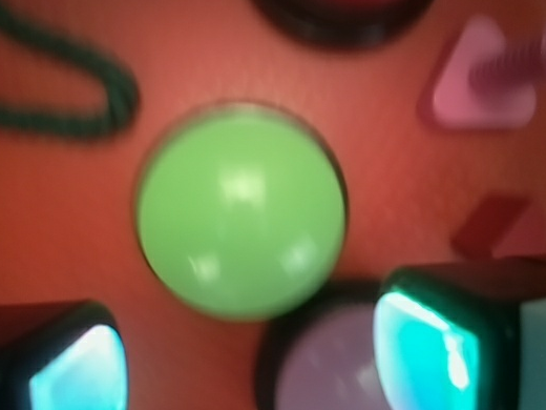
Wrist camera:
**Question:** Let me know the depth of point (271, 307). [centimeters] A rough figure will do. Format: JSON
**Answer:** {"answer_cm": 12}

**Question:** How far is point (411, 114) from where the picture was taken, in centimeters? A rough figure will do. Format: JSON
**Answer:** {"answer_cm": 15}

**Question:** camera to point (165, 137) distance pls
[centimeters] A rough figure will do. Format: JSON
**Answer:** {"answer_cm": 15}

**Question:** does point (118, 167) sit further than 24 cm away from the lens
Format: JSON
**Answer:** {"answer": false}

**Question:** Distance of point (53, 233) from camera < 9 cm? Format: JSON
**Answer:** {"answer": false}

